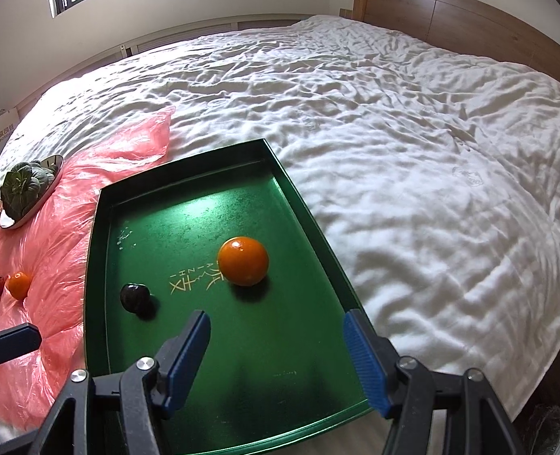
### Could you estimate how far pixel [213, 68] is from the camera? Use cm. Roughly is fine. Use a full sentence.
Relative to the camera, pixel [213, 68] sits at a depth of 55 cm.

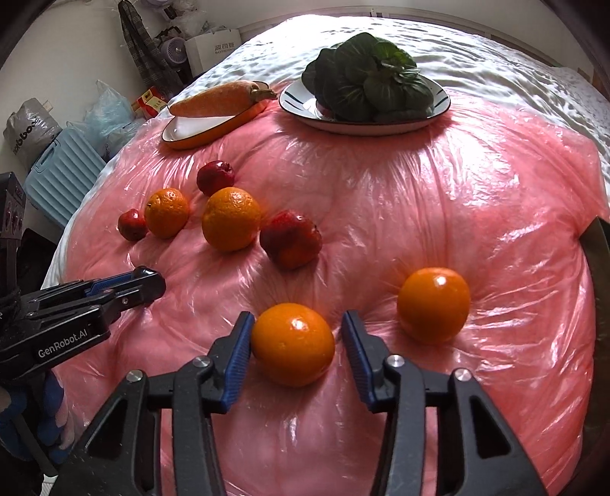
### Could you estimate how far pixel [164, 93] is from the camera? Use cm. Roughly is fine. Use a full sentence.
Relative to the camera, pixel [164, 93] sits at a depth of 121 cm.

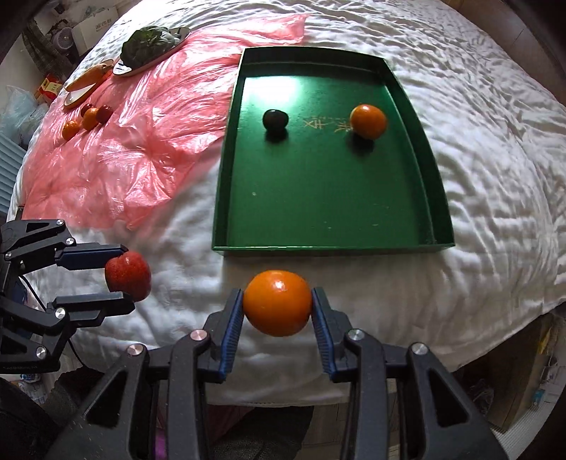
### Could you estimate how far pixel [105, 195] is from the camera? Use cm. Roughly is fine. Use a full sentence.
Relative to the camera, pixel [105, 195] sits at a depth of 19 cm.

